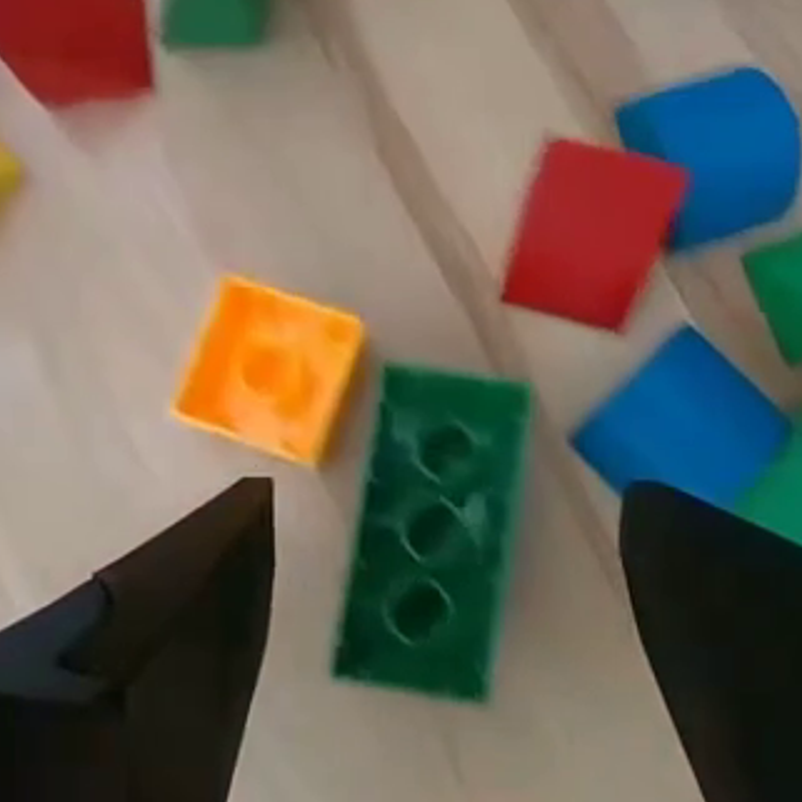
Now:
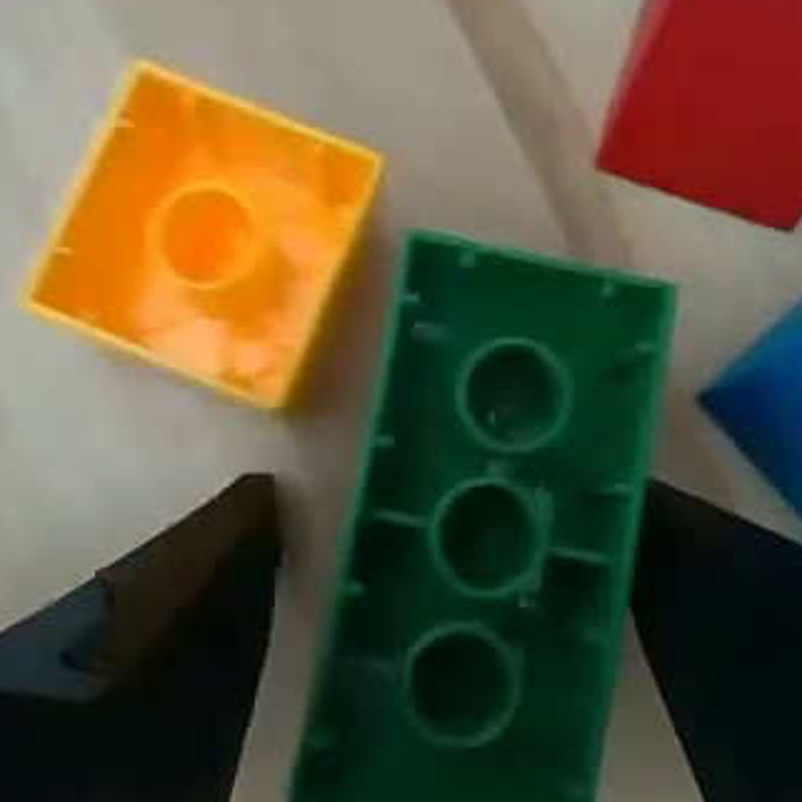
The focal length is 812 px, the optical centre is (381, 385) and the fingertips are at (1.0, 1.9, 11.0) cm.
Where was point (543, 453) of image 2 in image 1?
[465, 483]
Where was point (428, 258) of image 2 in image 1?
[395, 378]
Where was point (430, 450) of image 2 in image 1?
[401, 484]
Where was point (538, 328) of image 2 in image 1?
[460, 413]
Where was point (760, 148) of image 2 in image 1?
[588, 292]
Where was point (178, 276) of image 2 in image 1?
[253, 390]
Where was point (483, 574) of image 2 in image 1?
[431, 551]
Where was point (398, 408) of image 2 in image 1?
[381, 462]
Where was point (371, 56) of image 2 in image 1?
[358, 242]
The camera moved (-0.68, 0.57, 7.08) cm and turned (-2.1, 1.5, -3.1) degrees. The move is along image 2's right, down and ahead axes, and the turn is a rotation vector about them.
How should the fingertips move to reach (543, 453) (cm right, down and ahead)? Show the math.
Match in image 1: (465, 483)
Lens distortion: small
With the camera's turn undone = (465, 483) rotated by (2.1, -1.5, 3.1) degrees = (439, 457)
Parallax in x = 439 - 543 = -104 px
Pixels from centre = 439 - 381 = 58 px
Depth = (focal length * move right - pixels from centre * move ahead) / parallax = (812 * (-0.68) - 58 * 7.08) / (-104) = (-552.16 - 410.64) / (-104) = -962.8 / (-104) = 9.3 cm
Right of the camera = (x - centre x) * depth / focal length = (543 - 381) * 9.3 / 812 = 1.9 cm
Down from the camera = (y - centre y) * depth / focal length = (453 - 385) * 9.3 / 812 = 0.8 cm
From the fingertips = (right, down, depth) - fingertips = (1.9, 0.8, 9.3) - (1.0, 1.9, 11.0) = (0.9, -1.1, -1.7) cm
Between the fingers? maybe
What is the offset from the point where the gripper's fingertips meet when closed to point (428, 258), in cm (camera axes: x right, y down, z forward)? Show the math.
Match in image 1: (395, 378)
Lens distortion: small
With the camera's turn undone = (395, 378) rotated by (2.1, -1.5, 3.1) degrees = (375, 348)
Parallax in y = 348 - 258 = 90 px
Pixels from centre = 348 - 385 = -37 px
Depth = (focal length * move down - pixels from centre * move ahead) / parallax = (812 * 0.57 - (-37) * 7.08) / 90 = (462.84 - (-261.96)) / 90 = 724.8 / 90 = 8.1 cm
Right of the camera = (x - centre x) * depth / focal length = (428 - 381) * 8.1 / 812 = 0.5 cm
Down from the camera = (y - centre y) * depth / focal length = (258 - 385) * 8.1 / 812 = -1.3 cm
From the fingertips = (right, down, depth) - fingertips = (0.5, -1.3, 8.1) - (1.0, 1.9, 11.0) = (-0.5, -3.2, -2.9) cm
Between the fingers? no
